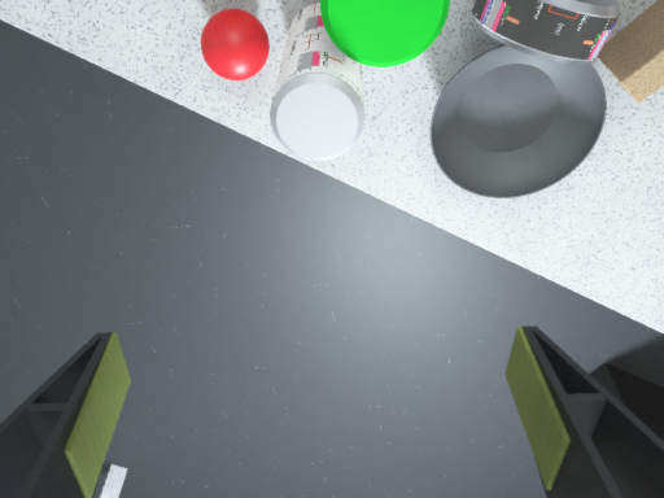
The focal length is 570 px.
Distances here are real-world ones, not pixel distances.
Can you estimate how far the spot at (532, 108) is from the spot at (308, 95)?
22.1cm
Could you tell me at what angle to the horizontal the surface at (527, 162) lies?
38 degrees
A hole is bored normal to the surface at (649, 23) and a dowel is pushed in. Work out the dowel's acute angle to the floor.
0 degrees
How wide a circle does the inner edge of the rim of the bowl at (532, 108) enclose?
12.5cm
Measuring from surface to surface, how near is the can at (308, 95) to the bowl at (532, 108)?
6.2cm
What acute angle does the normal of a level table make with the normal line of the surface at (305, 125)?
0 degrees
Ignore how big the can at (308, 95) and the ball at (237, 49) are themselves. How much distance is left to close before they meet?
1.2cm
